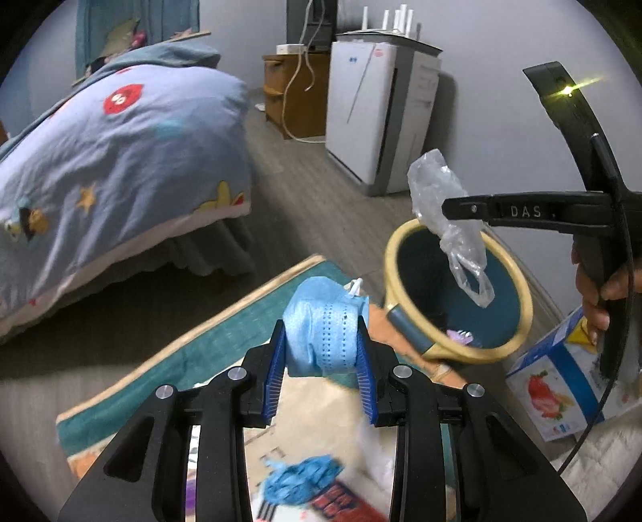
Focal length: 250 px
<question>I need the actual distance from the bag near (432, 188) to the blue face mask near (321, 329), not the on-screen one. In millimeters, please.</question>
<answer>151 millimeters</answer>
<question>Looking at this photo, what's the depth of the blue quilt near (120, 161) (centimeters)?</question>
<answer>24 centimeters</answer>
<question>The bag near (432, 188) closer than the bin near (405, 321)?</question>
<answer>Yes</answer>
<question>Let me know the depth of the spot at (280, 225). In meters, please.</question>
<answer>0.76 meters</answer>
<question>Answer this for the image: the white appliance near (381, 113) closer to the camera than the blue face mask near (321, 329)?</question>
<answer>No</answer>
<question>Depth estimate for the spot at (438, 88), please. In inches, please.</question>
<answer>26 inches</answer>
